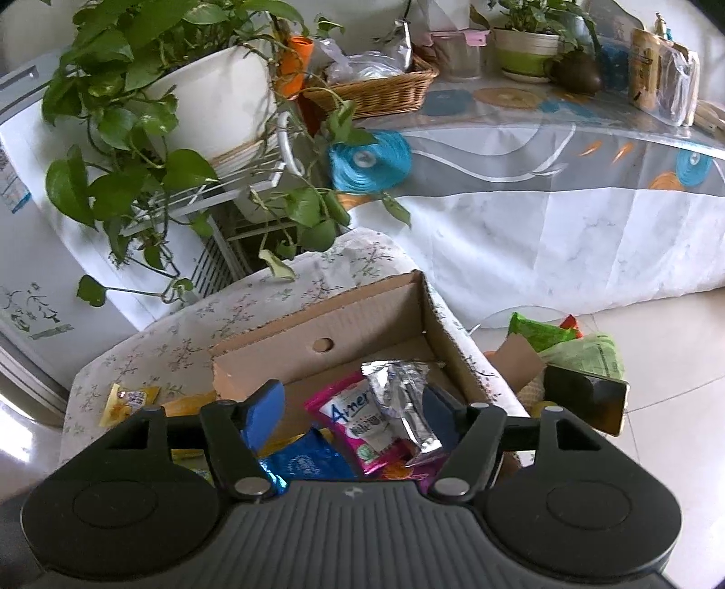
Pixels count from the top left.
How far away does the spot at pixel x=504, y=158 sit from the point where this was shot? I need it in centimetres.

37.6cm.

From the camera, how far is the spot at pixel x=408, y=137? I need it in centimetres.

Roughly 36.9cm.

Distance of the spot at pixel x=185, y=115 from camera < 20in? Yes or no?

yes

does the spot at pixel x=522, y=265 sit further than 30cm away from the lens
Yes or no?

yes

